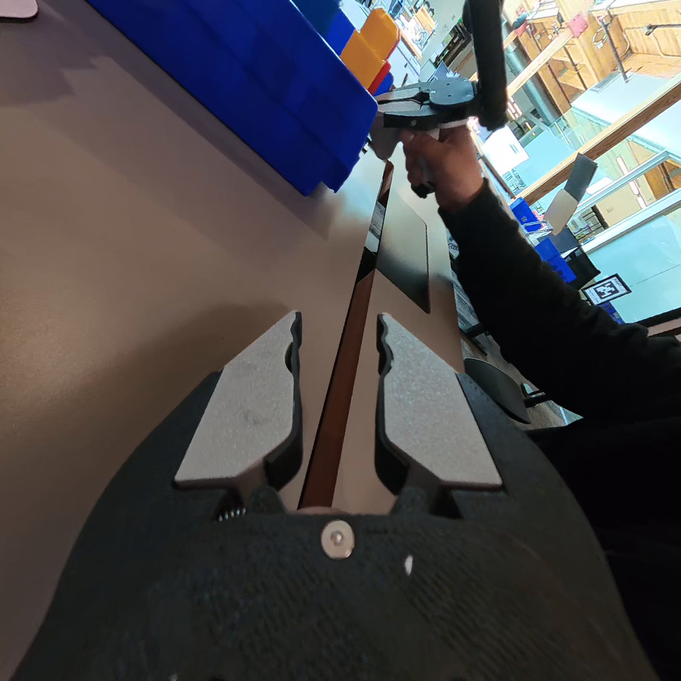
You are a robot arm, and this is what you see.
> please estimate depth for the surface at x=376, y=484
~7.2 inches.
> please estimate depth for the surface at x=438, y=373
~3.7 inches.
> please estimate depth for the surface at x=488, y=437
~2.9 inches.
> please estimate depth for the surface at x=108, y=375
~4.7 inches.
